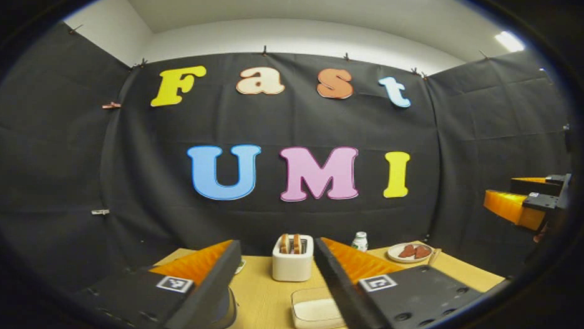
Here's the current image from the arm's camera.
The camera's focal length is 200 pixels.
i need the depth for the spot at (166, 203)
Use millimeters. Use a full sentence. From where the picture was taken, the spot at (166, 203) is about 807 mm away.
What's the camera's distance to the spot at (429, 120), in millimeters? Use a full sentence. Measured from the camera, the spot at (429, 120) is 869 mm away.
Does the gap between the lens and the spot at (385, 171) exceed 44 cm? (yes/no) Yes.
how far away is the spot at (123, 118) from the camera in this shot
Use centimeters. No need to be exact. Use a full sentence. The camera is separated from the spot at (123, 118) by 79 cm.
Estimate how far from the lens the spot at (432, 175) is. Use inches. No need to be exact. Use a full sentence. From the lens, the spot at (432, 175) is about 34 in away.
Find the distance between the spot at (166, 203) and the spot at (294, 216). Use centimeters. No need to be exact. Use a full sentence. The spot at (166, 203) and the spot at (294, 216) sit about 62 cm from each other.
